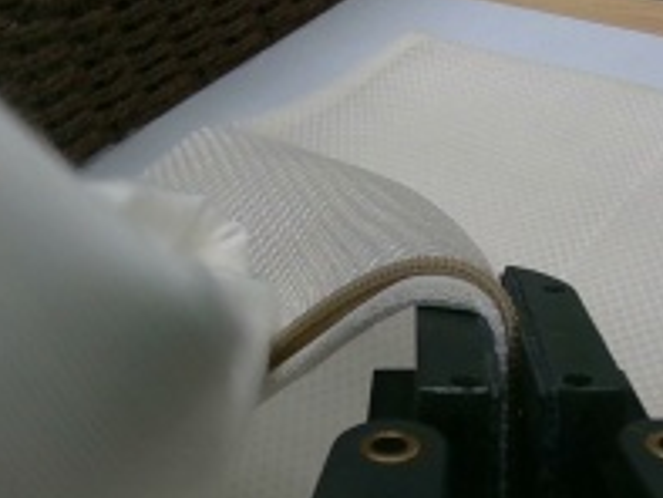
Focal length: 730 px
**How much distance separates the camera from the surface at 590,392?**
74 millimetres

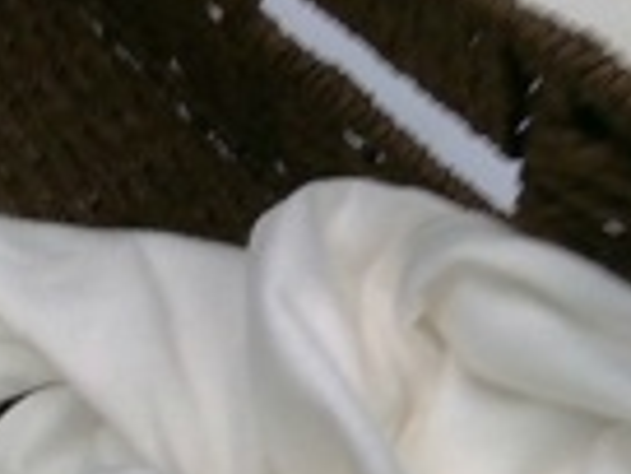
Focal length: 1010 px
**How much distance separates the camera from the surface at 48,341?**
224 millimetres

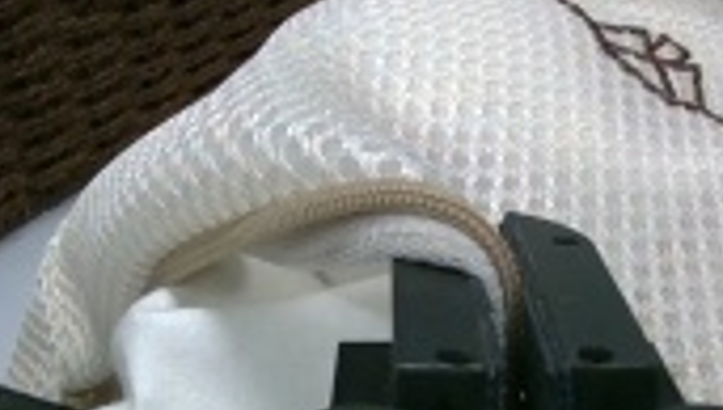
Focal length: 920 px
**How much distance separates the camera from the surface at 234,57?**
393 millimetres

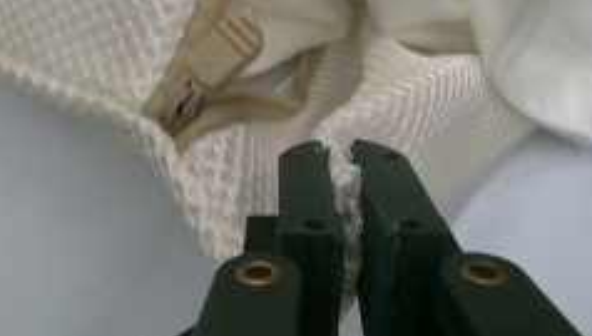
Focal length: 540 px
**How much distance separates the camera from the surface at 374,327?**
82 millimetres

